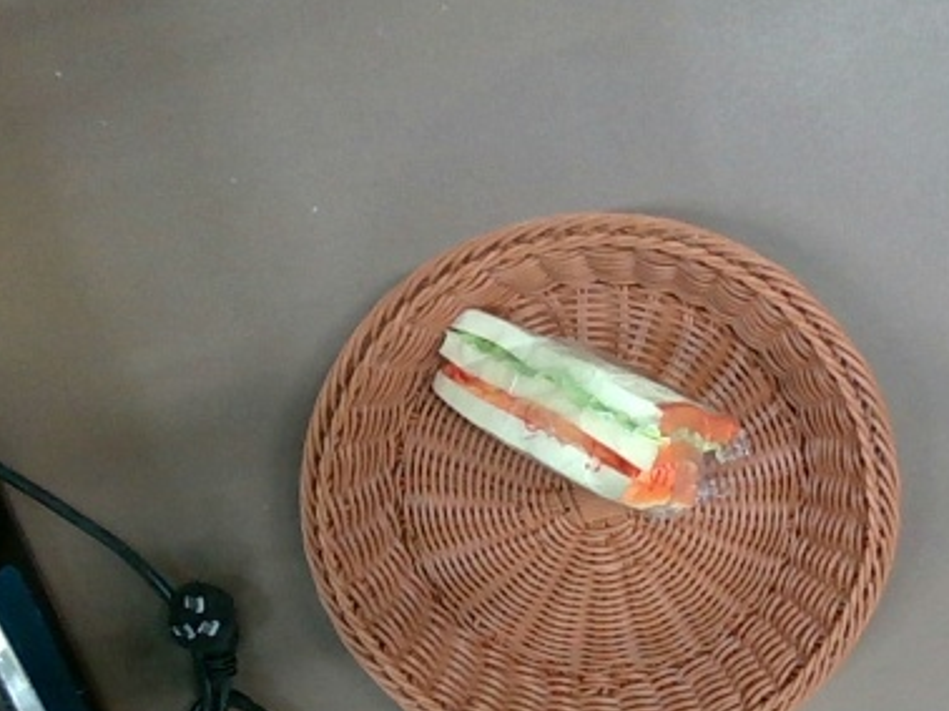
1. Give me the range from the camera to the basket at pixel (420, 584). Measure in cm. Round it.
about 52 cm
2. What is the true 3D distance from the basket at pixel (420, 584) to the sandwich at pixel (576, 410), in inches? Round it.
about 6 in
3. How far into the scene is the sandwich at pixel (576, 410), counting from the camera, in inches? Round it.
about 17 in
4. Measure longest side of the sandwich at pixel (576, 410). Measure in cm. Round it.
about 14 cm
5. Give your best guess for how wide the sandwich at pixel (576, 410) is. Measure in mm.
about 54 mm
